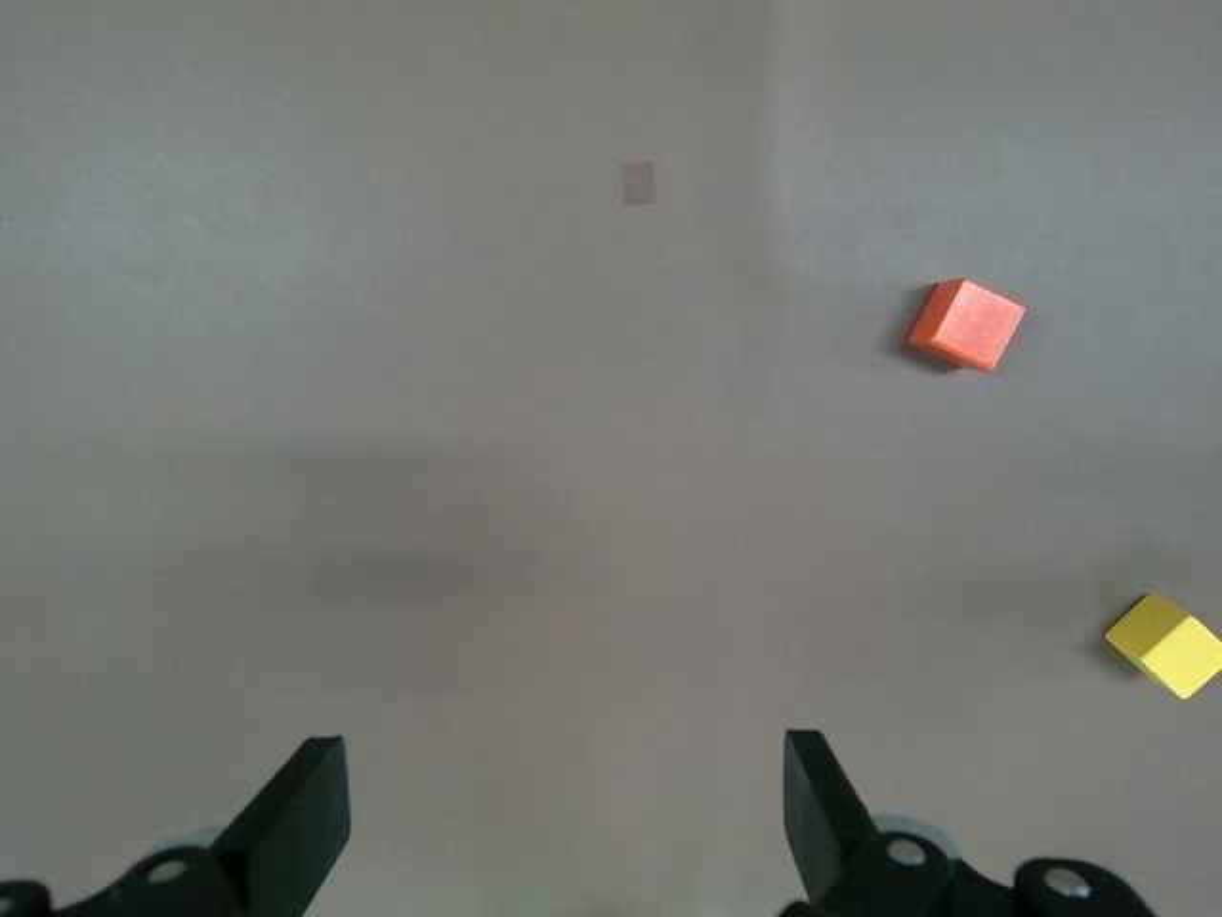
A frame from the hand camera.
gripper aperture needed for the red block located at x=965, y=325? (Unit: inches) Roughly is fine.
roughly 2 in
